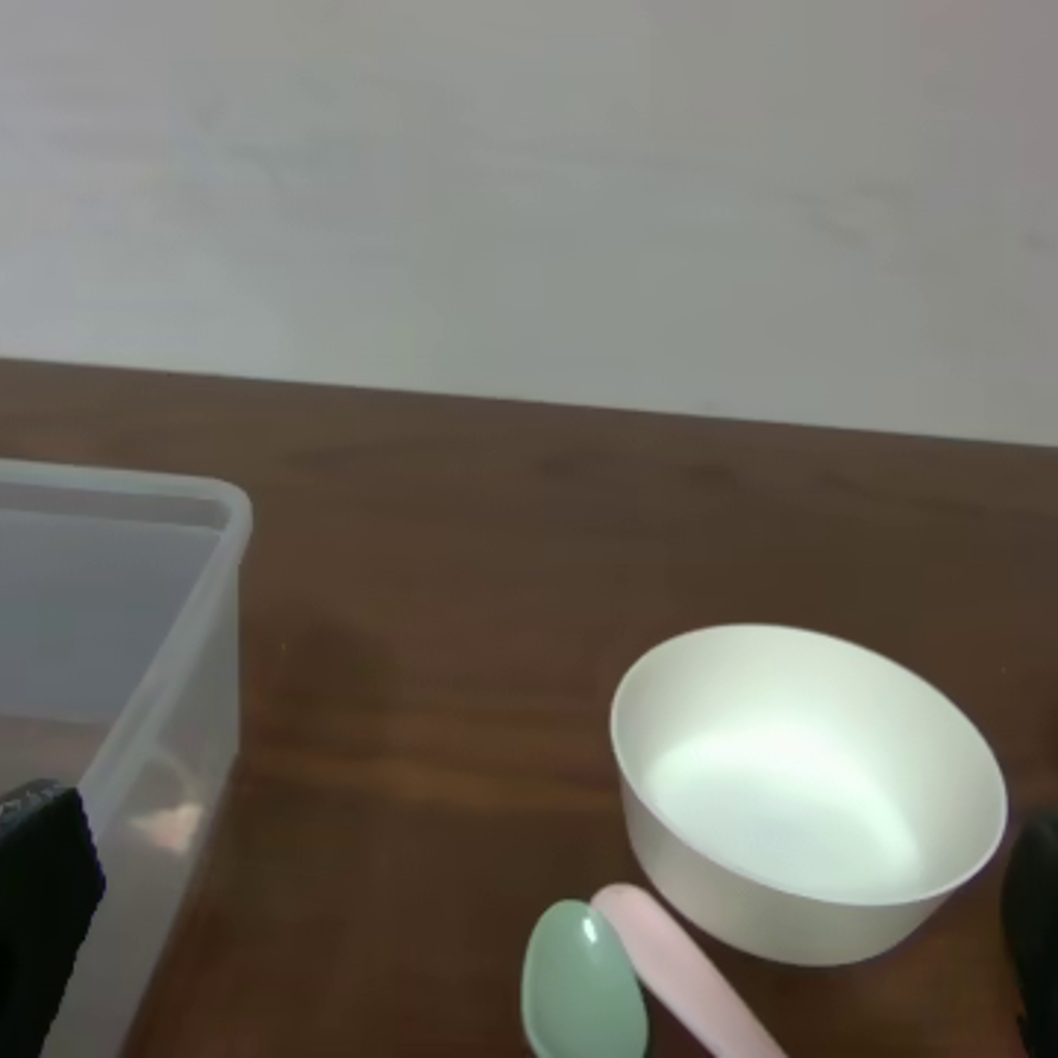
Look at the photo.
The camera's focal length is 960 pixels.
Input: Planning a pinch grasp on the white bowl near 815,794: how wide is it in m? Round it.
Output: The real width of the white bowl near 815,794 is roughly 0.12 metres.
Input: Estimate the real-world distance between the green spoon near 586,1012 and the white bowl near 815,794. [m] Round it.
Output: A string stretched from the green spoon near 586,1012 to the white bowl near 815,794 would measure 0.12 metres.
Input: What's the camera depth reading for the pink spoon near 677,971 in m? Round it.
Output: From where the picture was taken, the pink spoon near 677,971 is about 0.27 metres away.
